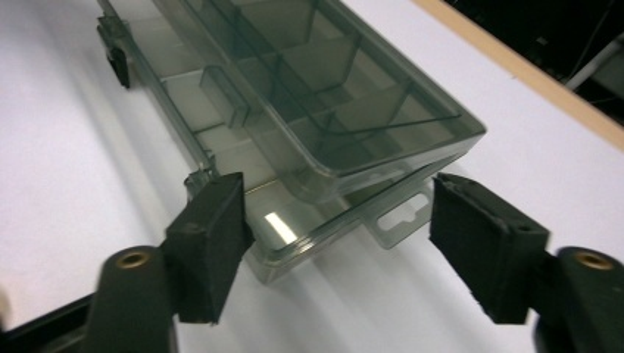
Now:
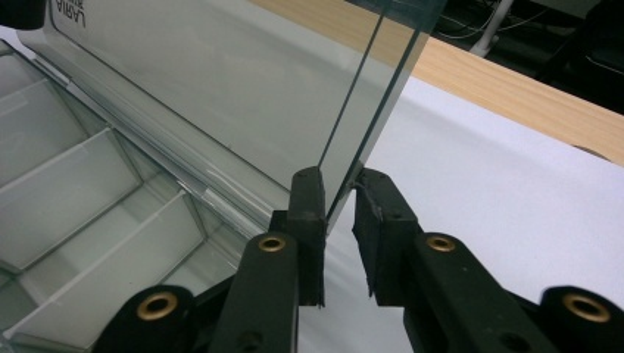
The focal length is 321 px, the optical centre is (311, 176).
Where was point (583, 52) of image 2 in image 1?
out of view
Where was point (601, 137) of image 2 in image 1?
out of view
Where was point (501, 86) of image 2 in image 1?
[586, 117]
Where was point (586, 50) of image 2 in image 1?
out of view
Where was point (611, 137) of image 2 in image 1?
out of view
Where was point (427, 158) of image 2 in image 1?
[531, 136]
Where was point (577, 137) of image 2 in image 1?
out of view
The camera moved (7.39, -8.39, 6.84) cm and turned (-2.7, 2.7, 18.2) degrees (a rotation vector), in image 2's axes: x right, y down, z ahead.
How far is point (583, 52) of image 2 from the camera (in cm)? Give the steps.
Match in image 1: out of view, so can't triangulate
Depth by eye ≈ 73.2 cm
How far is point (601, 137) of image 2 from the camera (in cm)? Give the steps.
Match in image 1: out of view, so can't triangulate
Depth by eye ≈ 24.0 cm
